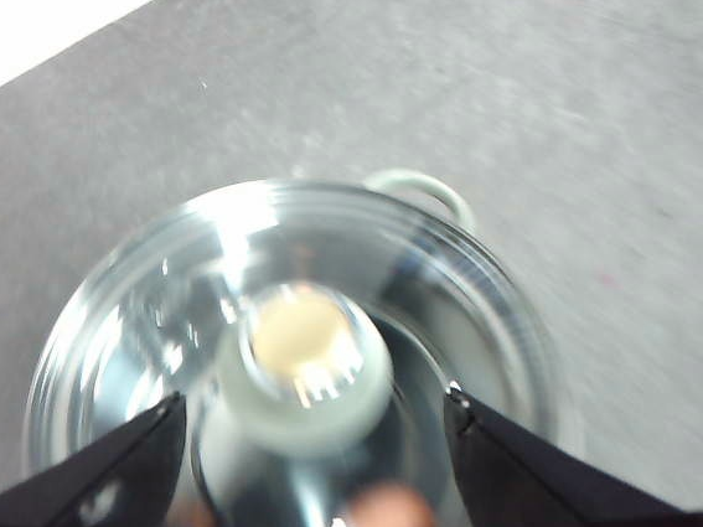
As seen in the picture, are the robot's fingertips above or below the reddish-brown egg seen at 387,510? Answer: Above
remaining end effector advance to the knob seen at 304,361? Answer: Roughly 7.0 cm
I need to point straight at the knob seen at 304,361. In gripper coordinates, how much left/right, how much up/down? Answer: Left by 0.4 cm; down by 2.4 cm
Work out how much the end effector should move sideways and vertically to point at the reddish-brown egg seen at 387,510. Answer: Right by 3.9 cm; down by 14.3 cm
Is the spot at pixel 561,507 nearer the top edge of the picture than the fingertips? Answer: No
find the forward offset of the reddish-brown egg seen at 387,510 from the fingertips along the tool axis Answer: Roughly 12.9 cm
